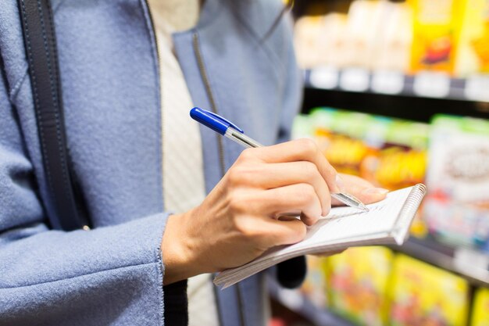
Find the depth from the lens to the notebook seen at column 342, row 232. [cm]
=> 39.0 cm
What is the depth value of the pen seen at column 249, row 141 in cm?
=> 43.0 cm
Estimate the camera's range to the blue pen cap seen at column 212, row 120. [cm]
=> 42.5 cm
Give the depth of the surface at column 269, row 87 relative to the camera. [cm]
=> 63.1 cm
